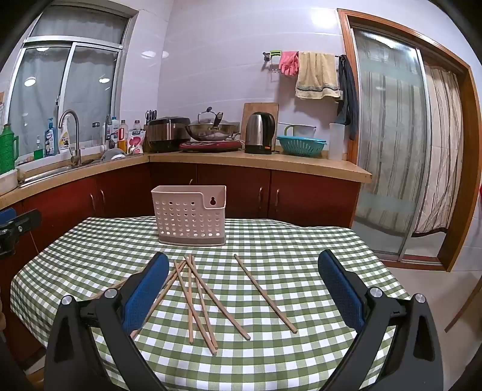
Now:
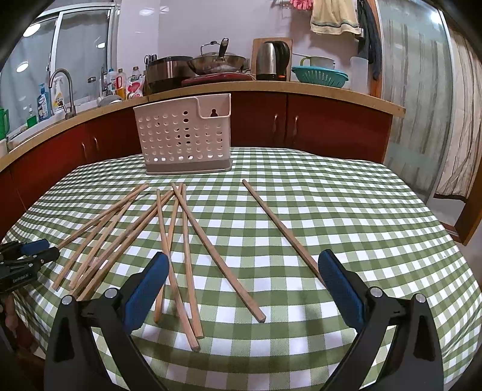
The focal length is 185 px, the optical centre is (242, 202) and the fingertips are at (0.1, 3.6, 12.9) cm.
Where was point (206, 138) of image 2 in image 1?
[208, 222]
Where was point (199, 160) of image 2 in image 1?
[202, 237]
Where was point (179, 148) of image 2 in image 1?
[187, 227]
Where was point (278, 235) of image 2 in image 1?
[257, 294]
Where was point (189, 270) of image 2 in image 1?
[206, 314]
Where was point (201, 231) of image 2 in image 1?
[210, 290]
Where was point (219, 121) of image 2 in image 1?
[218, 210]
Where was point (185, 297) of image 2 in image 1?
[205, 329]
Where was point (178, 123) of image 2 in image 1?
[187, 210]
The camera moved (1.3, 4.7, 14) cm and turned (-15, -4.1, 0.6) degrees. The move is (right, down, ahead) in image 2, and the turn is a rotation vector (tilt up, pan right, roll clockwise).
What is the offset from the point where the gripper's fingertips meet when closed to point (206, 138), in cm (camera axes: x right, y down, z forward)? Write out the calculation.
Same point in image 1: (208, 222)
Lens distortion: too large to triangulate
Estimated depth ~ 31.5 cm
Right of the camera ~ -6.6 cm
Down from the camera ~ -11.5 cm
From the fingertips = (right, down, depth) - fingertips = (-6.6, -11.5, 31.5) - (0.1, 3.6, 12.9) = (-6.7, -15.1, 18.6) cm
Is that point where the fingertips would close? no
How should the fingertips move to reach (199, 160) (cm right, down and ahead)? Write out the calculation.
Same point in image 1: (202, 237)
Lens distortion: too large to triangulate
Estimated depth ~ 33.7 cm
Right of the camera ~ -8.2 cm
Down from the camera ~ -8.1 cm
From the fingertips = (right, down, depth) - fingertips = (-8.2, -8.1, 33.7) - (0.1, 3.6, 12.9) = (-8.3, -11.7, 20.8) cm
Is that point where the fingertips would close? no
